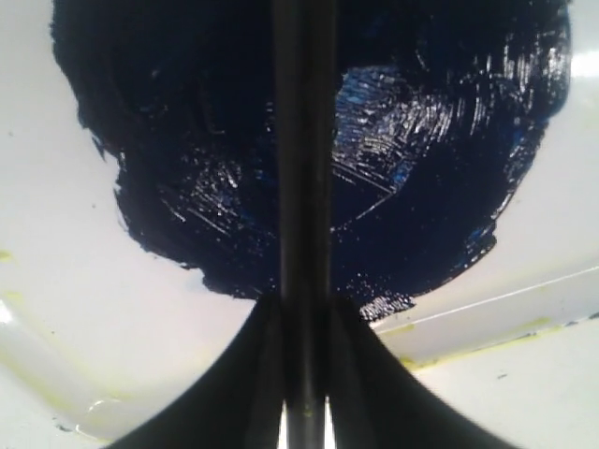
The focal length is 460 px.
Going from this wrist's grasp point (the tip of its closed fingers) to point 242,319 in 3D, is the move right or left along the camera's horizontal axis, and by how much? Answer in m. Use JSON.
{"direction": "left", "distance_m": 0.022}

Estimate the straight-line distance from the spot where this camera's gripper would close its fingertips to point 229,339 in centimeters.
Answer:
6.5

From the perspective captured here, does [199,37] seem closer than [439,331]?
Yes

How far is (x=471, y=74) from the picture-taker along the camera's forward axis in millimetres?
123

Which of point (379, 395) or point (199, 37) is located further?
point (199, 37)

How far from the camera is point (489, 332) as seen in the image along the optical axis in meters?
0.18

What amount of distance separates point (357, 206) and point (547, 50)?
0.217ft

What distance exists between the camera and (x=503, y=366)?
0.20 m

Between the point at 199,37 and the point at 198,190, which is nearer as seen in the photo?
the point at 199,37

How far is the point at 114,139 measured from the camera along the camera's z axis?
0.12 m

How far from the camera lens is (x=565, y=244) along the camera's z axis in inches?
6.36

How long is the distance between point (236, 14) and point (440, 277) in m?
0.11

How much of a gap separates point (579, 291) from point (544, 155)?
65mm

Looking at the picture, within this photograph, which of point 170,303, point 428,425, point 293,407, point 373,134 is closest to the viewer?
point 428,425

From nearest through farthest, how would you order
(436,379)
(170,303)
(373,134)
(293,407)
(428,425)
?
(428,425) → (293,407) → (373,134) → (170,303) → (436,379)

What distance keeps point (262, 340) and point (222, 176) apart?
5.7cm

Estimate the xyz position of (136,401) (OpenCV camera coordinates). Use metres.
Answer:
(-0.067, 0.082, 0.192)

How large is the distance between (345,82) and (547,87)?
0.184 feet

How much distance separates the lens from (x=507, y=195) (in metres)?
0.15

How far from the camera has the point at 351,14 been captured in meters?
0.11

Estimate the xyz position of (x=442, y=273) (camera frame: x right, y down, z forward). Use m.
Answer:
(0.051, 0.025, 0.165)

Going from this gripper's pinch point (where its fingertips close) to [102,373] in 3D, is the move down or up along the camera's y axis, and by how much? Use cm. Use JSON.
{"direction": "down", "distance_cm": 3.5}

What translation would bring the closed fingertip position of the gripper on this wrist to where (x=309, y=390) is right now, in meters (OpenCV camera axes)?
(0.001, 0.011, -0.015)

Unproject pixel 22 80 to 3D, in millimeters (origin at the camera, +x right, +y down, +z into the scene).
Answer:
(-68, -30, 115)

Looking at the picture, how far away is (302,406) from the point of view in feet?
0.35

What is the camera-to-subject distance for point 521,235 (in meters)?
0.16

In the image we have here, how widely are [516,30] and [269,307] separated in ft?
0.30
